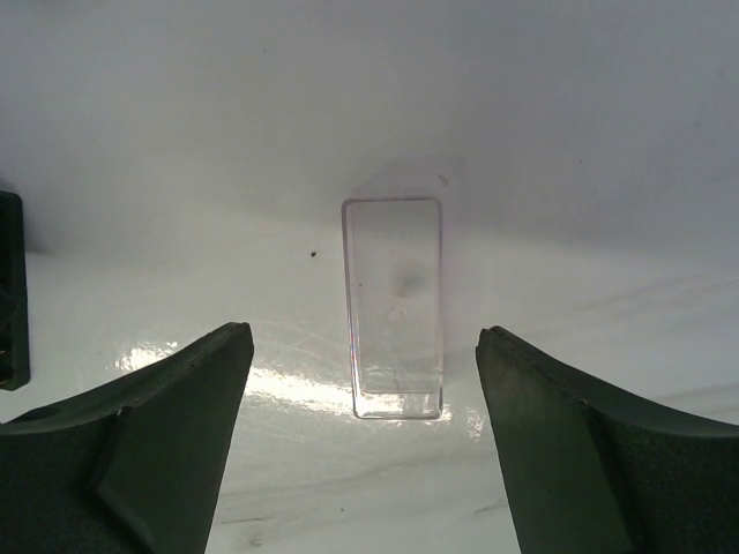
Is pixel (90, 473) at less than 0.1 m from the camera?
yes
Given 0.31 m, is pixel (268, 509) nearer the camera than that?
yes
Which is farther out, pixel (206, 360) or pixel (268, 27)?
pixel (268, 27)
